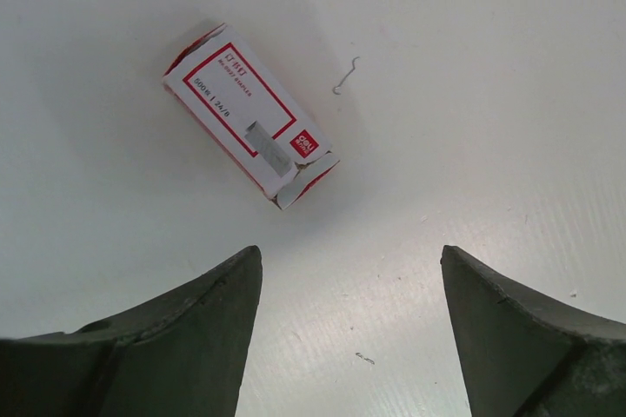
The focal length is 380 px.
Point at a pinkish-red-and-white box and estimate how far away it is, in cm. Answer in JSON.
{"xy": [219, 80], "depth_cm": 15.9}
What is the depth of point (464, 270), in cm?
11.9
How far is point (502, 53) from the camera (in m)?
0.202
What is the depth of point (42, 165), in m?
0.161
